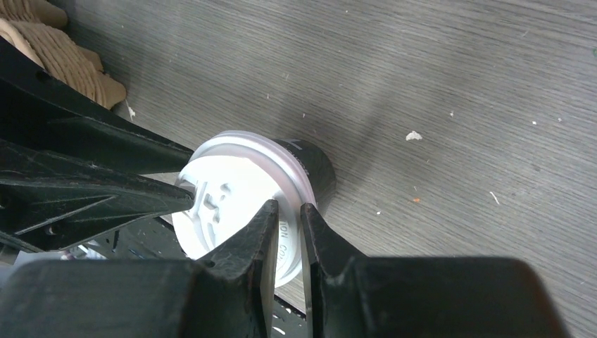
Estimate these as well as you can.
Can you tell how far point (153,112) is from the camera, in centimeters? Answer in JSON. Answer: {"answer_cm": 30.8}
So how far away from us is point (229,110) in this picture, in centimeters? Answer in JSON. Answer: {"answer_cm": 26.9}
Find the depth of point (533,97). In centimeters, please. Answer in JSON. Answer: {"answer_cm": 17.7}
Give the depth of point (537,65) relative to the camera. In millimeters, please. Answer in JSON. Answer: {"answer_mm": 173}
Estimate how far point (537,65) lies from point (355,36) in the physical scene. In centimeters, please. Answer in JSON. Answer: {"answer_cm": 10.9}
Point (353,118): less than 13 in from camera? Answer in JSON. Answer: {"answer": true}
